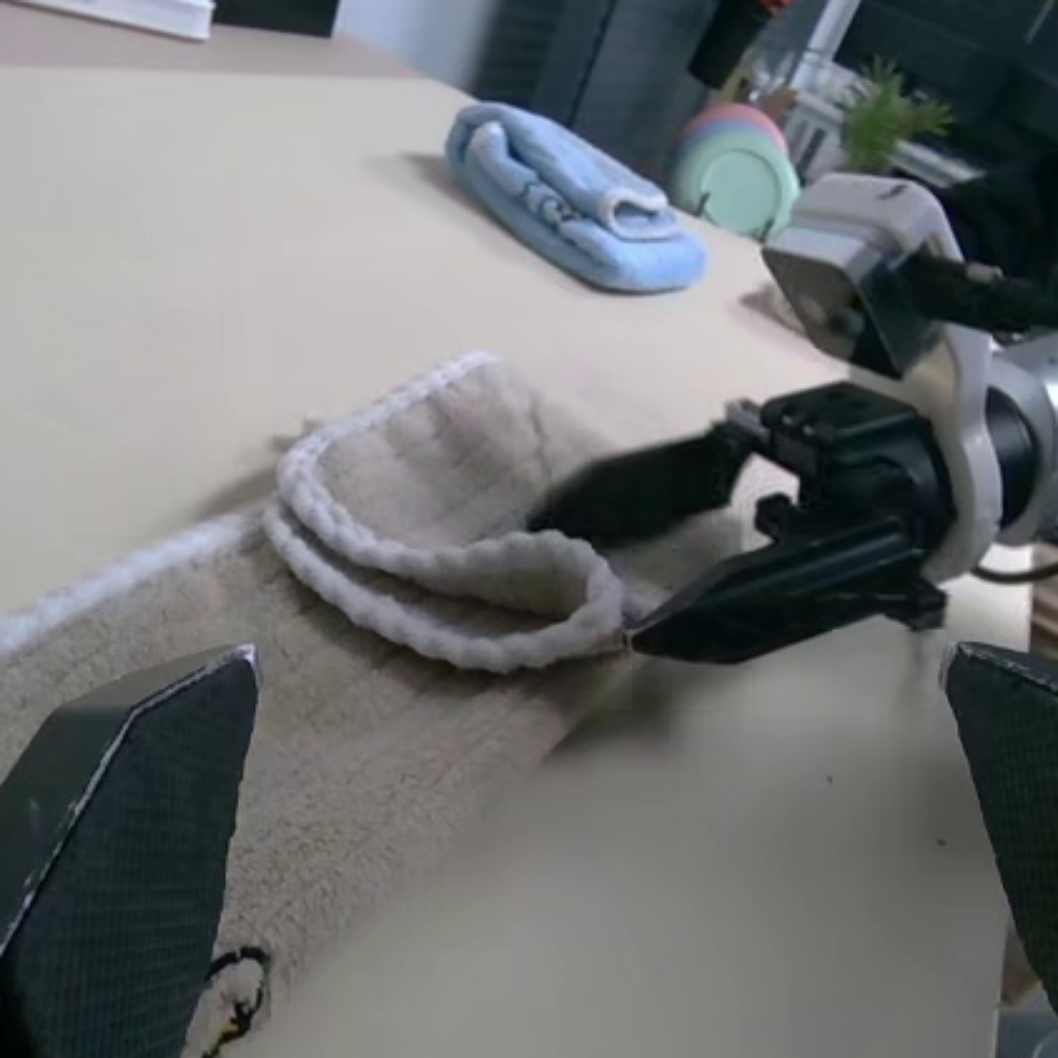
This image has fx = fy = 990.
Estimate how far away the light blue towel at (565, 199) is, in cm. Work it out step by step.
Physical size ≈ 18.4 cm
Opposite edges: (454, 127), (694, 282)
Size in pixels = √((694 - 454)² + (282 - 127)²) = 286 px
Depth = focal length × physical size / size in pixels = 990 × 18.4 / 286 = 63.7 cm
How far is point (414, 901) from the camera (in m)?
0.20
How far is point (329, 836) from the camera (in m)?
0.20
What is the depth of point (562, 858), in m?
0.23
